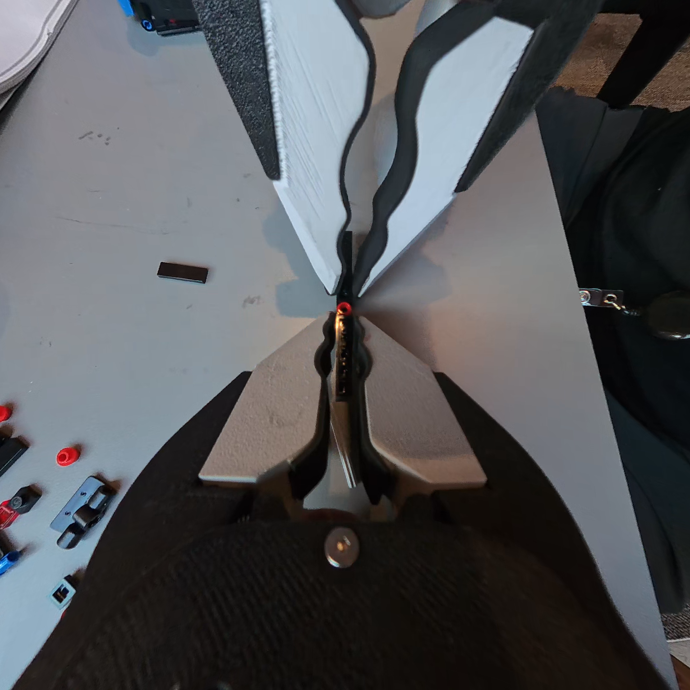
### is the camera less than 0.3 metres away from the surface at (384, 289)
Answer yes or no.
Yes.

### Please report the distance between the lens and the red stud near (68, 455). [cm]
12.9 centimetres.

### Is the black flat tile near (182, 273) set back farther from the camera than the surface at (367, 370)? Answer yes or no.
Yes.

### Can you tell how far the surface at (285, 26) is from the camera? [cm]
6.4 centimetres.

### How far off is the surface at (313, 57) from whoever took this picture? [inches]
2.7 inches.

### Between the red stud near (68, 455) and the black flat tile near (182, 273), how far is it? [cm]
9.8 centimetres.

